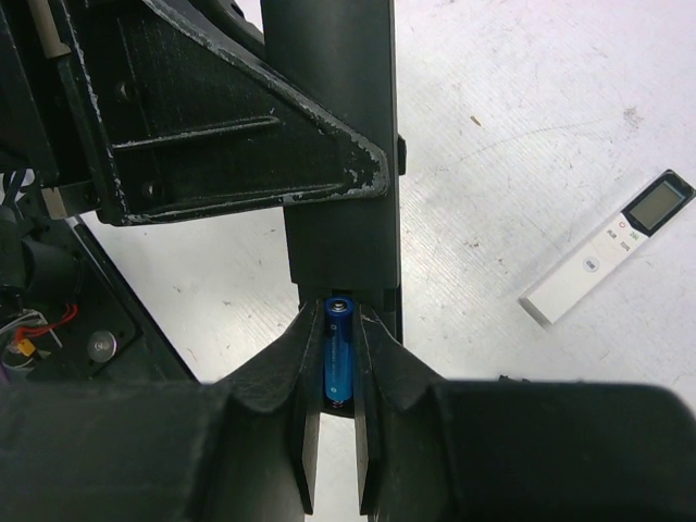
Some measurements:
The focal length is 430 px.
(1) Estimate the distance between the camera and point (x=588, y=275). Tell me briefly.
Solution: About 0.326 metres from the camera.
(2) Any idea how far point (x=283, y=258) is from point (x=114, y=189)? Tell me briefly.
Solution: Close to 0.269 metres.
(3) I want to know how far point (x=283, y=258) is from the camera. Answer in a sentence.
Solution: That's 0.394 metres.
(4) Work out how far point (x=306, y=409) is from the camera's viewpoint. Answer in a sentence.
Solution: I'd estimate 0.075 metres.
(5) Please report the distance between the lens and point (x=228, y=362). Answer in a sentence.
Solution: It's about 0.389 metres away.
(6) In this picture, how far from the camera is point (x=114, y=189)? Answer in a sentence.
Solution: Its depth is about 0.126 metres.
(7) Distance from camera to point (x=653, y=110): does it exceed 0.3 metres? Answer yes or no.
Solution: yes
